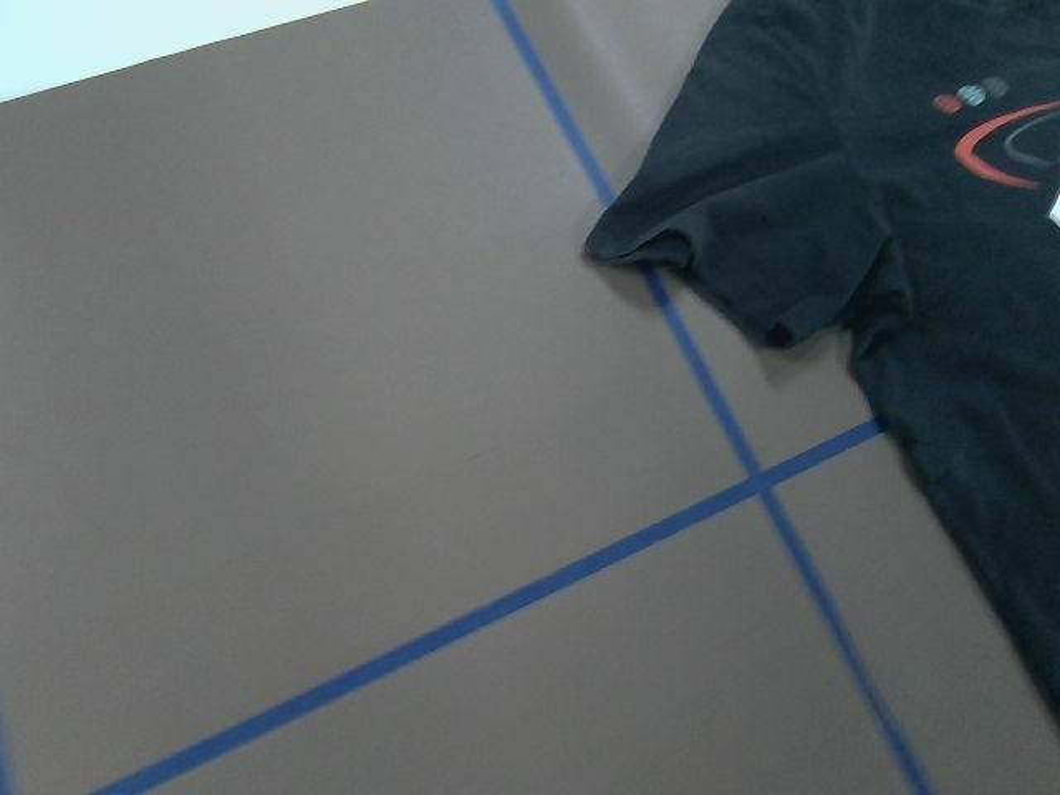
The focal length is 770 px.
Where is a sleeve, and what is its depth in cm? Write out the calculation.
Pixel: (746, 199)
Edge pixels: (673, 106), (889, 226)
Apparent size = √((889 − 673)² + (226 − 106)²) = 247 px
Physical size ≈ 15.9 cm
Distance = focal length × physical size / apparent size = 770 × 15.9 / 247 = 49.6 cm
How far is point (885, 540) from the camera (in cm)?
43.8
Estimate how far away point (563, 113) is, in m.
0.510
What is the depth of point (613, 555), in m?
0.419
